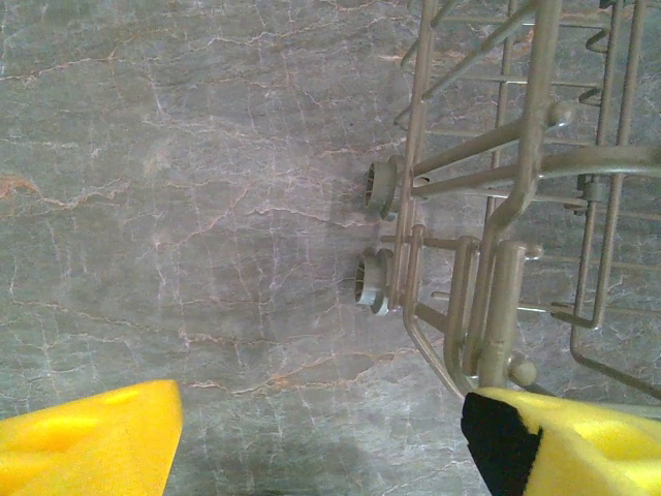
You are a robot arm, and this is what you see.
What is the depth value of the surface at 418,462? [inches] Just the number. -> 9.8
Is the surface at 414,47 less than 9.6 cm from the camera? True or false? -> False.
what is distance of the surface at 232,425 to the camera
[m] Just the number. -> 0.235
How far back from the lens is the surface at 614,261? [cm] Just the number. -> 25.9
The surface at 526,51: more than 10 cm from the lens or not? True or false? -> True.
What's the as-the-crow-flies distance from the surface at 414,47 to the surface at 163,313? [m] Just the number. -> 0.211
